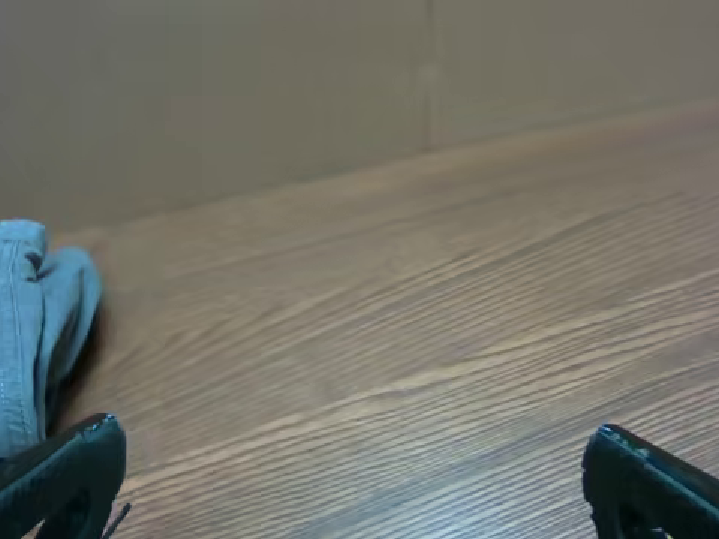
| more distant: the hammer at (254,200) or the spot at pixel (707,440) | No hammer visible |
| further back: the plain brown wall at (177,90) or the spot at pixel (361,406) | The plain brown wall at (177,90) |
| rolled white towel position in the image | No rolled white towel in view |
